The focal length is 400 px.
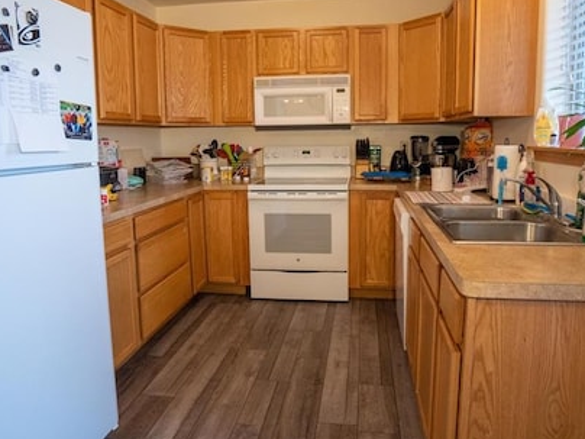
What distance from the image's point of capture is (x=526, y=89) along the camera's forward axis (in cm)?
195

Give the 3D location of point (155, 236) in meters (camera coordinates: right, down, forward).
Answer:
(-0.81, 0.09, 2.45)

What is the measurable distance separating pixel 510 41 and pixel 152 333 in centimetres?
255

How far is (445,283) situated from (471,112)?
1239 millimetres

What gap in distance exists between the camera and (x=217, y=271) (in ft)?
10.4

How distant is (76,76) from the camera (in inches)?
54.3

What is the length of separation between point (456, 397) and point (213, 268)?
2354 millimetres

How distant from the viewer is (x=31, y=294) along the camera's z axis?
1.28 m

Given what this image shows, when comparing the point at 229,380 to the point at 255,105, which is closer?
the point at 229,380

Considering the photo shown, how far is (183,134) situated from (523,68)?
2800mm

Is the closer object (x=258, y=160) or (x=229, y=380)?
(x=229, y=380)

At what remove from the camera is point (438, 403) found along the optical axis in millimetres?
1306

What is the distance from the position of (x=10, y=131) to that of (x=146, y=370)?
154cm

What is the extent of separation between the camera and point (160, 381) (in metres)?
2.15

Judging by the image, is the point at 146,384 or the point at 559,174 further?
the point at 146,384

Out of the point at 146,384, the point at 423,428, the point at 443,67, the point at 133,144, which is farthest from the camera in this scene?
the point at 133,144

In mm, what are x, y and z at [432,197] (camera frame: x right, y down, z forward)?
(805, -131, 2223)

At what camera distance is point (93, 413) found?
1626mm

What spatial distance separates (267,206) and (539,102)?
1.86m

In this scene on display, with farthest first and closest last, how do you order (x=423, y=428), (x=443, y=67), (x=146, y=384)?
(x=443, y=67), (x=146, y=384), (x=423, y=428)

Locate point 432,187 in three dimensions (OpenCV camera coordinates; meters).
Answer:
(0.96, -0.22, 2.65)

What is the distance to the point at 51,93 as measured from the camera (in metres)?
1.27

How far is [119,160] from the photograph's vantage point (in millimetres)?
2940
